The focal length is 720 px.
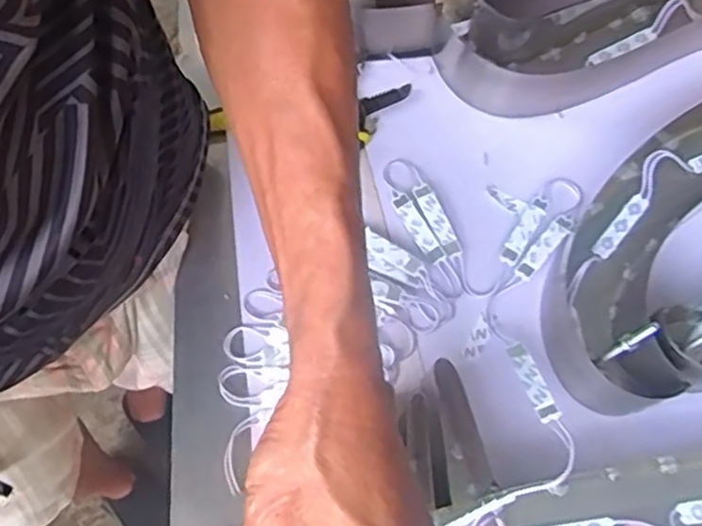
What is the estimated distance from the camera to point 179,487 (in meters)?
0.45

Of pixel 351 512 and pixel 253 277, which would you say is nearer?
pixel 351 512

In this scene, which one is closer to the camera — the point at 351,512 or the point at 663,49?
the point at 351,512

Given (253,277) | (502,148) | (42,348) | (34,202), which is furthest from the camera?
(502,148)

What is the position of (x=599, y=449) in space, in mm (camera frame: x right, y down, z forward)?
(154, 117, 468)

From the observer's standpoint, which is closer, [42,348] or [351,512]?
[351,512]

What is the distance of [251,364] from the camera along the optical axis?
0.47 m

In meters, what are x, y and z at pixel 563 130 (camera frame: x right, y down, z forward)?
(0.161, -0.102, 0.566)

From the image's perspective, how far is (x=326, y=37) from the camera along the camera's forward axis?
313 millimetres

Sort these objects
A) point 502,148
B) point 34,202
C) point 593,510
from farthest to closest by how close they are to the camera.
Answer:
point 502,148 → point 593,510 → point 34,202

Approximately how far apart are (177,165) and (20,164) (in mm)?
170

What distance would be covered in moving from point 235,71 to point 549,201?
0.29m

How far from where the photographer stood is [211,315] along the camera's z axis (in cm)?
51.1

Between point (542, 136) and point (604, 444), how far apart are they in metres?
0.23

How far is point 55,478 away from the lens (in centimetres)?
71.9

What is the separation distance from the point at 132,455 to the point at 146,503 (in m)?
0.13

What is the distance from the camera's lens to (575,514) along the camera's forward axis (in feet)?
1.46

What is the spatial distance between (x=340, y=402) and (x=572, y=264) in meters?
0.27

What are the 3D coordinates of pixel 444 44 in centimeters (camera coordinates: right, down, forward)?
(7.0, -16.8, 55.9)

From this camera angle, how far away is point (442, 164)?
1.790 ft

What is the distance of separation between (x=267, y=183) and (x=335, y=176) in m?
0.03

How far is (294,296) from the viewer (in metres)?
0.31

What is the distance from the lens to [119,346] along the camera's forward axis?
511mm
